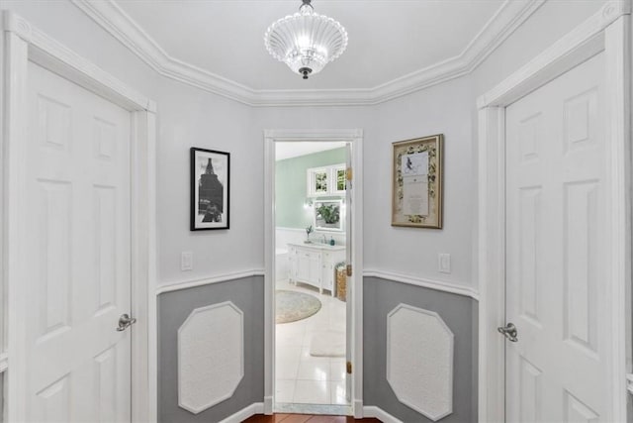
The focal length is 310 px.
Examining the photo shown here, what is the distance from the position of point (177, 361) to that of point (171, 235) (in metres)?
0.79

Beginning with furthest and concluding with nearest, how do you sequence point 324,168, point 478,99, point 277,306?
point 324,168 > point 277,306 > point 478,99

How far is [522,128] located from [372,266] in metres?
1.29

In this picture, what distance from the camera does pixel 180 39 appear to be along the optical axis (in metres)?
1.62

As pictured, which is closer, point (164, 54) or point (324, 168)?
point (164, 54)

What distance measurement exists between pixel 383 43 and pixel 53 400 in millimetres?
2232

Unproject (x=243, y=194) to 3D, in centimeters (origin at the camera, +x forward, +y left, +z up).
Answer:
(228, 54, 12)

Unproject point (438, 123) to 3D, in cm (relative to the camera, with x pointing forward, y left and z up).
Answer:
(195, -77, 56)

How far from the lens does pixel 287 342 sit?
362cm

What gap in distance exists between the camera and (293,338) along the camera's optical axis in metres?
3.72

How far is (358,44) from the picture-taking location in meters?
1.67

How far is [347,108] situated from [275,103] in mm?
542

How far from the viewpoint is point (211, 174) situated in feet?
6.80

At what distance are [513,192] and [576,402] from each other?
889 millimetres

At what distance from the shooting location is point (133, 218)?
169cm

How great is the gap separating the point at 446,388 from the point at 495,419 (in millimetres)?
328

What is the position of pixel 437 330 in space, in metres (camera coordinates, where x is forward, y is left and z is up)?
(1.96, -0.77, -0.76)

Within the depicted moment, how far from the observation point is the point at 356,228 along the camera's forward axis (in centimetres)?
230

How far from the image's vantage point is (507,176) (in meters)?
1.57

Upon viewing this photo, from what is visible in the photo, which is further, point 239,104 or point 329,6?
point 239,104

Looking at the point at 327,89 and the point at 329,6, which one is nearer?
the point at 329,6

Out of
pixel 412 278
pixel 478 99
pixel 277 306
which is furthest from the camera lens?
pixel 277 306

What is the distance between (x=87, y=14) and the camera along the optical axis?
1280mm
